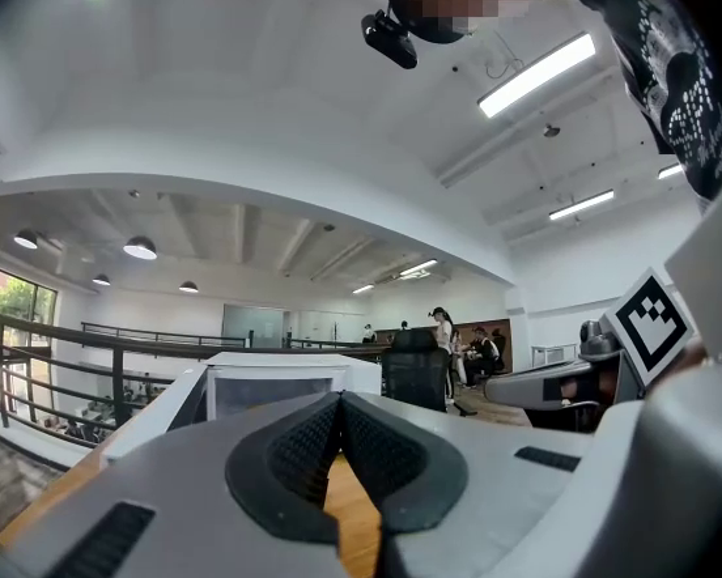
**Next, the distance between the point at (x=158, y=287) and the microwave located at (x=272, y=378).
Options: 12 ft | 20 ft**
20 ft

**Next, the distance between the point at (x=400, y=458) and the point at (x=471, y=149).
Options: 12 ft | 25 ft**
12 ft

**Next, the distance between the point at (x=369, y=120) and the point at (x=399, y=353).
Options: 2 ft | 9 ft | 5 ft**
9 ft

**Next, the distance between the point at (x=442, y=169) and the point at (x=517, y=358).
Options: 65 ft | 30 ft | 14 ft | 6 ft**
14 ft

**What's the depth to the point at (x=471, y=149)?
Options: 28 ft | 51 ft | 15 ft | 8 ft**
8 ft

